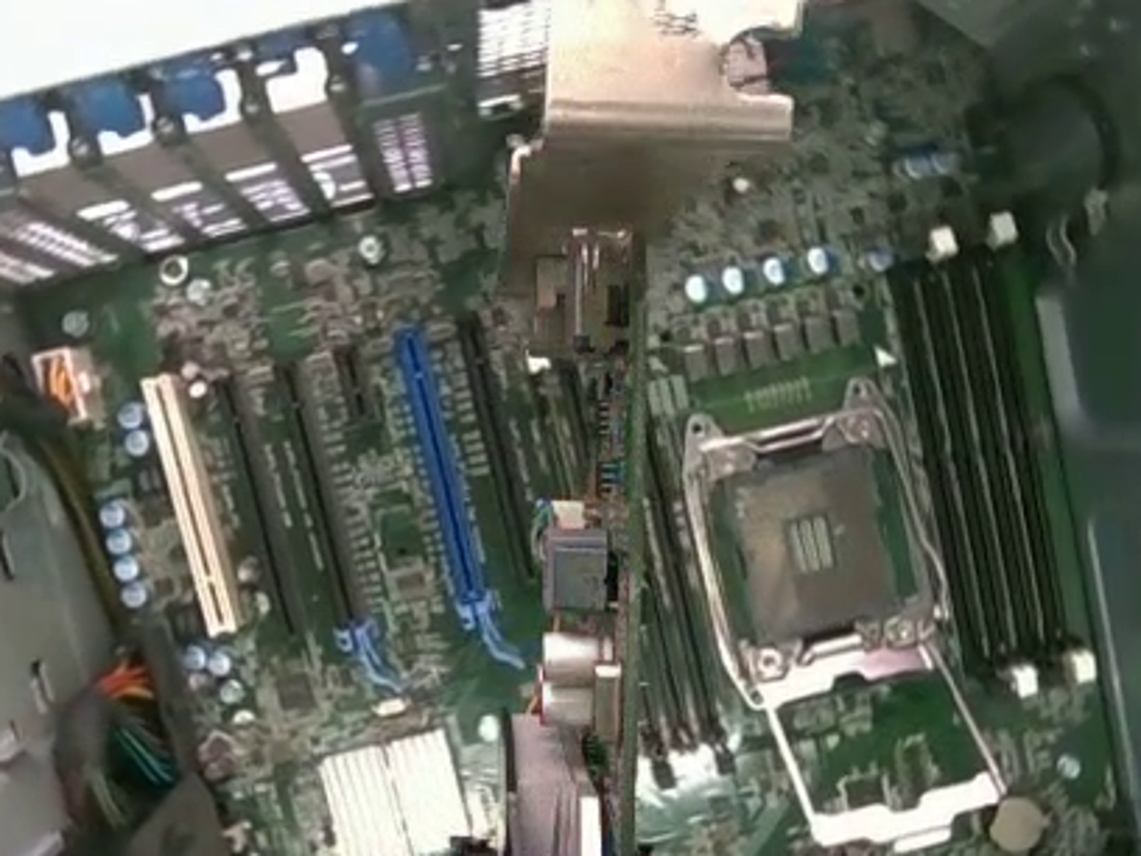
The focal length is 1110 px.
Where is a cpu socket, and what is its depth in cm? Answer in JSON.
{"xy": [820, 563], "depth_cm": 37.4}
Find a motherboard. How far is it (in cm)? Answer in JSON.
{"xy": [328, 443], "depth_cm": 36.7}
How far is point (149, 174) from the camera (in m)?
0.272
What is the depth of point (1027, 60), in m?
0.330
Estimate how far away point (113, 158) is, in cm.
25.5
